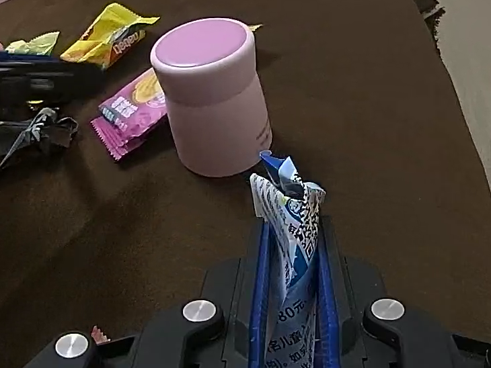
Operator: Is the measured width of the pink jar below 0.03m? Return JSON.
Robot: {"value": false}
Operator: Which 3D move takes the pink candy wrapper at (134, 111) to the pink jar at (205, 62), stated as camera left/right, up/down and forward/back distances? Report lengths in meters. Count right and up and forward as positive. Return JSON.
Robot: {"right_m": 0.056, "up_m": 0.018, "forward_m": -0.060}
